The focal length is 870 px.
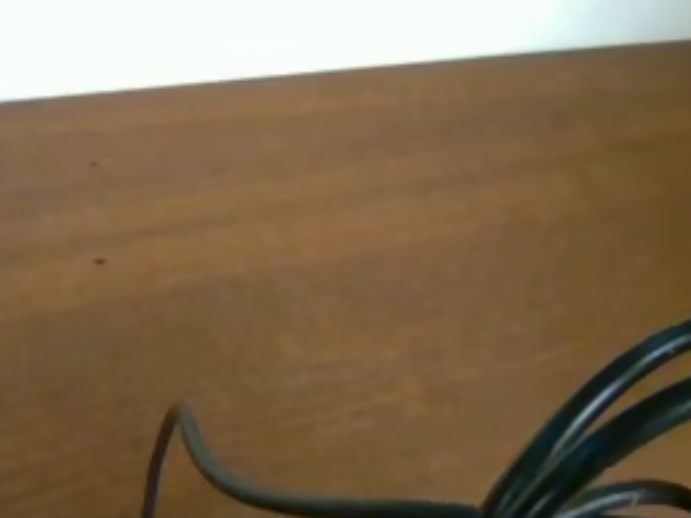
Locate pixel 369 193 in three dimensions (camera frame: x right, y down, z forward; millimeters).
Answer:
(16, -37, 509)

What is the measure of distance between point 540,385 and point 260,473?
15.0cm

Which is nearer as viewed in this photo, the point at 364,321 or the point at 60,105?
the point at 364,321

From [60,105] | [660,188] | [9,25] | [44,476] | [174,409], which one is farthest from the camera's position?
[660,188]

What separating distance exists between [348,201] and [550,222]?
0.123 meters

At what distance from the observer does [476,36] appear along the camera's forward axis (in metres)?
0.596

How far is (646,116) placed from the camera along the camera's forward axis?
0.604m

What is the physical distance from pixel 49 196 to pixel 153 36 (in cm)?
11.1

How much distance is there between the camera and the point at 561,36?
0.626 m

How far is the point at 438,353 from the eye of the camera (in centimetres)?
44.2

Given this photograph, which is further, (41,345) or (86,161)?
(86,161)

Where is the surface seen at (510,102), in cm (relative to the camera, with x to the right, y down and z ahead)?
(11.4, -10.6, 58.6)

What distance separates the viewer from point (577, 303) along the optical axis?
478mm

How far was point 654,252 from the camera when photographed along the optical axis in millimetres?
515

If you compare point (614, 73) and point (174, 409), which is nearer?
point (174, 409)

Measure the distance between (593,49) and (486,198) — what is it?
0.201 m

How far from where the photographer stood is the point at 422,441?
1.337ft

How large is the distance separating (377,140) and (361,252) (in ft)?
0.305

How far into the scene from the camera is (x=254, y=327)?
0.437 metres

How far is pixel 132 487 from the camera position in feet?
1.232

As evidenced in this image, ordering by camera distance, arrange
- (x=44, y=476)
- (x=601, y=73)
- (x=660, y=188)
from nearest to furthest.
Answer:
(x=44, y=476)
(x=660, y=188)
(x=601, y=73)

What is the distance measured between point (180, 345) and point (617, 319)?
0.775 ft

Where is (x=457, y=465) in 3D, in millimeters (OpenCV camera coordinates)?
(53, 97, 401)
